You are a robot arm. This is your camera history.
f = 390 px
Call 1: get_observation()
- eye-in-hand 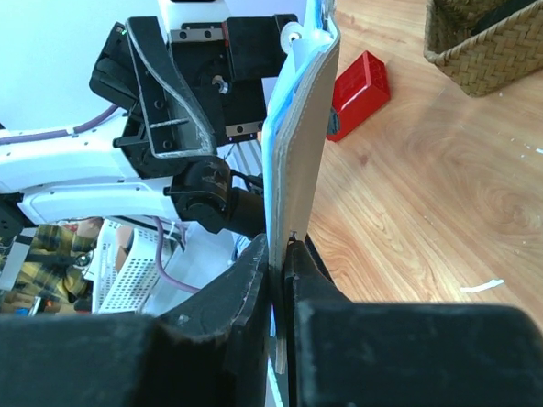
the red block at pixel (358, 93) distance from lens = 46.7 centimetres
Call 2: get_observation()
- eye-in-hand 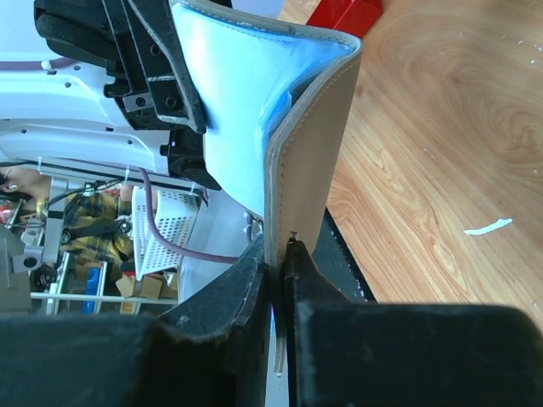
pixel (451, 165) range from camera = 26.7 centimetres
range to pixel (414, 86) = 31.6 centimetres
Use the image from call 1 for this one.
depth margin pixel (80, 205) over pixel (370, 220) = 11.3 centimetres
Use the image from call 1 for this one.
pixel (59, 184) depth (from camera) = 50.7 centimetres
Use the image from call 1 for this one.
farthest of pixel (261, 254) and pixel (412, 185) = pixel (412, 185)
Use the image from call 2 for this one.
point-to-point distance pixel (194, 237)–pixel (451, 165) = 76.0 centimetres
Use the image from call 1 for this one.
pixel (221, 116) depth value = 31.9 centimetres
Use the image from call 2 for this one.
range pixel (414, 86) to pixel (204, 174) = 26.7 centimetres
